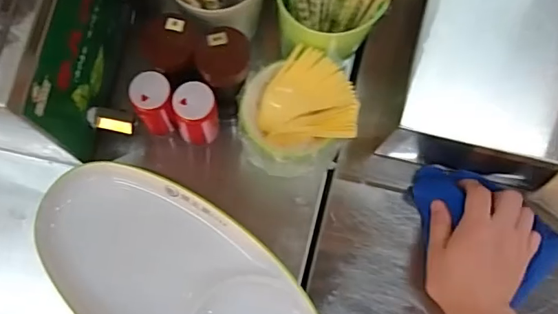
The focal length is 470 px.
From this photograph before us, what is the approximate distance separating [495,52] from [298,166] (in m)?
0.266

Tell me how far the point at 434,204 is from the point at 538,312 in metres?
0.161

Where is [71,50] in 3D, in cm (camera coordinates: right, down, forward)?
(-21.2, -11.0, 46.1)

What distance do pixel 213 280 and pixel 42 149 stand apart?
0.868 feet

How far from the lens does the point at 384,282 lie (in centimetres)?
56.4

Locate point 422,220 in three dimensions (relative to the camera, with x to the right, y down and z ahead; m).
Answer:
(0.159, 0.074, 0.575)

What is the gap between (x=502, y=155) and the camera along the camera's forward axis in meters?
0.549

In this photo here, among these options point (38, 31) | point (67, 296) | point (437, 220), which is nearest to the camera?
point (38, 31)

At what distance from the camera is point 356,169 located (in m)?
0.596

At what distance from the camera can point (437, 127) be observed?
2.134 feet

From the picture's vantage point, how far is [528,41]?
57.1cm

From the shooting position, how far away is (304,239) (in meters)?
0.561

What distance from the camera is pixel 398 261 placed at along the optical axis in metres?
0.571

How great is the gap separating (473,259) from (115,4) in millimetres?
482

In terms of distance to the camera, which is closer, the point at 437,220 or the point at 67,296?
the point at 67,296

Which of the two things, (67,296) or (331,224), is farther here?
(331,224)

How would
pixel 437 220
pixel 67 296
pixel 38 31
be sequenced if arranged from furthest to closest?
pixel 437 220
pixel 67 296
pixel 38 31

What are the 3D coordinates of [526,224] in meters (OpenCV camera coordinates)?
(0.251, 0.073, 0.545)

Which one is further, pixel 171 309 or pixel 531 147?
pixel 531 147

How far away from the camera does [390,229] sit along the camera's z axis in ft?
1.897

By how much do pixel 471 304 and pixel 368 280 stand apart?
4.17 inches

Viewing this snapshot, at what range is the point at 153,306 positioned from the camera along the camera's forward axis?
0.510 meters

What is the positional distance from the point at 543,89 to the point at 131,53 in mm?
485
